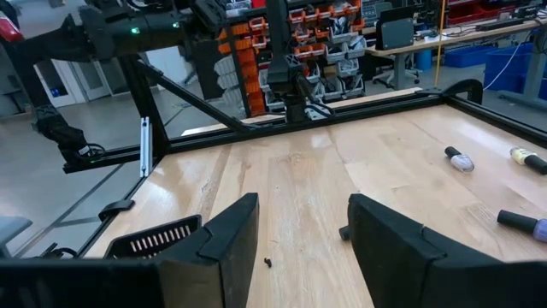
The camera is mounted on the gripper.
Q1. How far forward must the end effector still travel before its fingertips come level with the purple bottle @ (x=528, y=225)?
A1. 0.151 m

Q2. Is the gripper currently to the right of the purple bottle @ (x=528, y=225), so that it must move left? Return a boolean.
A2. false

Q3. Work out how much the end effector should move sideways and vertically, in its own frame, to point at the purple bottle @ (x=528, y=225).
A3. 0.258 m to the right and 0.116 m down

